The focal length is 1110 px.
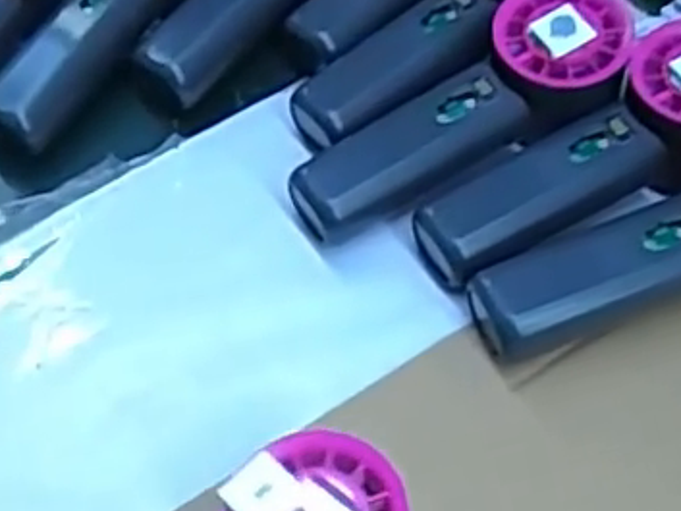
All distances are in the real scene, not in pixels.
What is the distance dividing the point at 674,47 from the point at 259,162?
0.181 metres

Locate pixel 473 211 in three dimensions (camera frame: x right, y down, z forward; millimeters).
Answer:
(52, -18, 440)

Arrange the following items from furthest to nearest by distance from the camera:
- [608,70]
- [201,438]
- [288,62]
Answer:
[288,62], [608,70], [201,438]

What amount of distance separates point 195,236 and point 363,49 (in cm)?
11.3

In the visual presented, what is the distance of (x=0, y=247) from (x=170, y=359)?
9.3 cm

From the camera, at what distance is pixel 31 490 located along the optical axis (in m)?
0.403

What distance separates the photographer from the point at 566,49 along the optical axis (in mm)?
465

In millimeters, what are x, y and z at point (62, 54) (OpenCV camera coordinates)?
(-125, -90, 491)

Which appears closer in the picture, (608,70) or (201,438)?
(201,438)

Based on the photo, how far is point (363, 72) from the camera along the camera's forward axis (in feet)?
1.589

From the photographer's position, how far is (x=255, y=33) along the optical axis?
1.666ft

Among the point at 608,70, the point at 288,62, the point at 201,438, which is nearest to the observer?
the point at 201,438

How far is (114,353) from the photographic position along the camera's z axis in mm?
440

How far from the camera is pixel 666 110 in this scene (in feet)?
1.467

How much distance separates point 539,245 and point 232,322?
125 millimetres

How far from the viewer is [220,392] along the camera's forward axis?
0.426 m

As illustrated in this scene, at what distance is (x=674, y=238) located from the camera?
42.7 centimetres

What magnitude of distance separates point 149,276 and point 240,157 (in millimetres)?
74

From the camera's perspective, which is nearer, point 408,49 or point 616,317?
point 616,317

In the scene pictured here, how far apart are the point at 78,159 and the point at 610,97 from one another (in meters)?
0.230

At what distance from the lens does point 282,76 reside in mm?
511

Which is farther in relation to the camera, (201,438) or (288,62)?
(288,62)

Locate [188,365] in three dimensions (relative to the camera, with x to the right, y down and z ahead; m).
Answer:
(-0.060, 0.043, 0.434)
